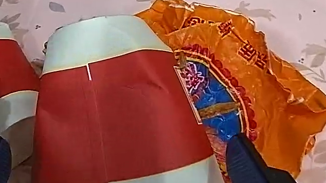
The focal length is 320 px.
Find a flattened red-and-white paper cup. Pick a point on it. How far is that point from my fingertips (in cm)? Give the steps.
Where the fingertips would meet: at (121, 145), depth ≈ 12.9 cm
Flattened red-and-white paper cup: at (122, 138), depth ≈ 12.0 cm
Ahead = object depth - fingertip depth = 12.0 - 12.9 = -0.9 cm
Right of the fingertips ≈ 0.0 cm
Down from the fingertips ≈ -0.5 cm
Distance = √(ahead² + right² + down²) = √((-0.9)² + 0.0² + (-0.5)²) = 1.0 cm
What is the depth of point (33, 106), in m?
0.157
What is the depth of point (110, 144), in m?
0.120
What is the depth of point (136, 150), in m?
0.119
